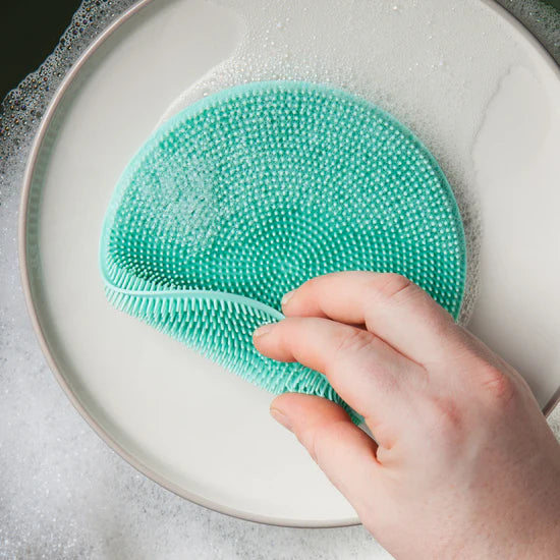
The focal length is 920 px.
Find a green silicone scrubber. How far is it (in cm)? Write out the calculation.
Position in the image: (272, 219)
Endpoints: (101, 256), (446, 182)
Size in the image = √((446 - 101)² + (256 - 182)²) = 353 px
Real size ≈ 12.2 cm
Distance = focal length · real size / size in the image = 920 · 12.2 / 353 = 31.8 cm
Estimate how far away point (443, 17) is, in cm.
31.8
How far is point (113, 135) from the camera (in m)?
0.327
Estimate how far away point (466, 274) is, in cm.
32.9
